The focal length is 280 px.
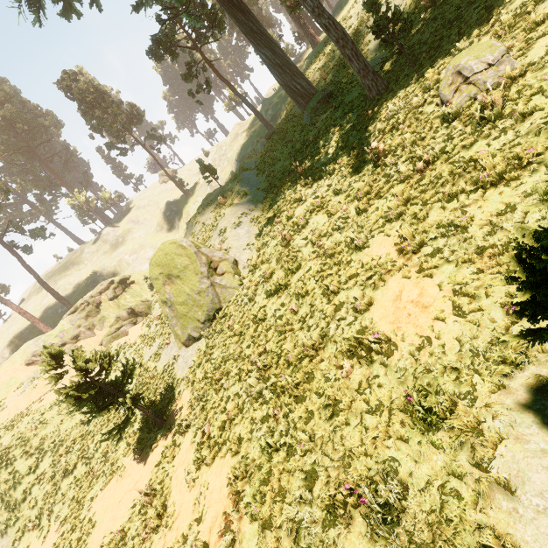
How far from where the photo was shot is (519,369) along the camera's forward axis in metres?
3.59

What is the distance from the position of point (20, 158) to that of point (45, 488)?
8049 centimetres

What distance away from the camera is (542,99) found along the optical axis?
20.2 feet

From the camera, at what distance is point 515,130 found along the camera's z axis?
20.4 feet

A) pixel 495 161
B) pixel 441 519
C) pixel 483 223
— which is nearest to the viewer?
pixel 441 519

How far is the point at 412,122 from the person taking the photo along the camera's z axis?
9.87 m

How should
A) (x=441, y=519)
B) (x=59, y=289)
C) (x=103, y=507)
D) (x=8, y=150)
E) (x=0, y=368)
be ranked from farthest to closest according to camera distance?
1. (x=8, y=150)
2. (x=59, y=289)
3. (x=0, y=368)
4. (x=103, y=507)
5. (x=441, y=519)

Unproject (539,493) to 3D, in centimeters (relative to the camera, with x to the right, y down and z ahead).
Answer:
(263, 217, 278)

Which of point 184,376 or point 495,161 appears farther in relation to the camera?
point 184,376

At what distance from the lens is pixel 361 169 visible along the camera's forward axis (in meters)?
11.3

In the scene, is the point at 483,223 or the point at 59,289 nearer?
the point at 483,223

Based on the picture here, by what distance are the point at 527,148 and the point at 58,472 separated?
82.6ft

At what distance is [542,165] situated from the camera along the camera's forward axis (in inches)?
211

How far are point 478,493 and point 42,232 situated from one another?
5768cm

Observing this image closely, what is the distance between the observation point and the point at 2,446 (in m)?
18.1

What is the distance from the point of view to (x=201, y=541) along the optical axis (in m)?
6.17

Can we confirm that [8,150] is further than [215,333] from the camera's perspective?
Yes

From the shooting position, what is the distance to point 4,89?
5818 cm

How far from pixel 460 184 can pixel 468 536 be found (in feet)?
21.6

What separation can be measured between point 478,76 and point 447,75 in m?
1.10

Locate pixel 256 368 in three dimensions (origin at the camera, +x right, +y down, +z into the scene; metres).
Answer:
(-0.60, 3.15, 9.38)

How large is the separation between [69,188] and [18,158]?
18585 mm

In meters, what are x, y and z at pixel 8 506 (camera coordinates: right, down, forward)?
(-15.27, 13.36, 16.13)
